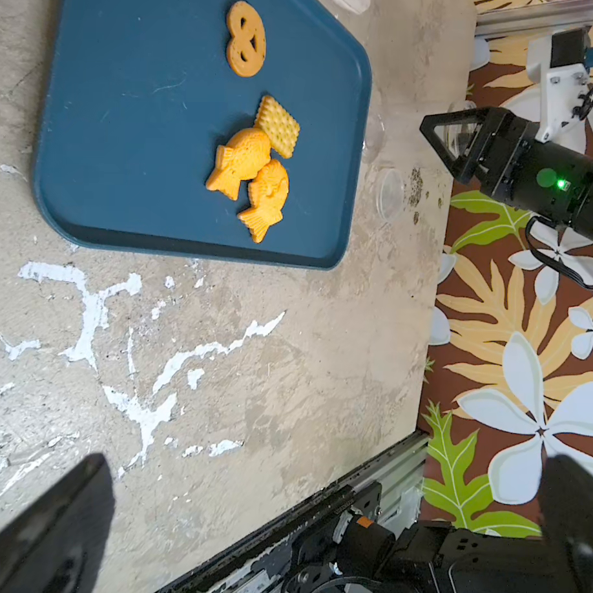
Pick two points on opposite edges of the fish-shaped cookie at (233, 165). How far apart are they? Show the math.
True span ≈ 5.6 cm
Edges: (213, 190), (262, 131)
Apparent span = √((262 − 213)² + (190 − 131)²) = 77 px
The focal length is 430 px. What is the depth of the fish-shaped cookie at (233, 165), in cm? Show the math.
Distance from the camera = focal length × true span ÷ apparent span = 430 × 5.6 ÷ 77 = 31.3 cm
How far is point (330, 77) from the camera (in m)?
0.426
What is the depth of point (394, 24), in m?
0.527
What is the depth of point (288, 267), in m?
0.413
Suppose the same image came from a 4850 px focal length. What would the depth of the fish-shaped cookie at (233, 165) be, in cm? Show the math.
Distance from the camera = focal length × true span ÷ apparent span = 4850 × 5.6 ÷ 77 = 352.7 cm
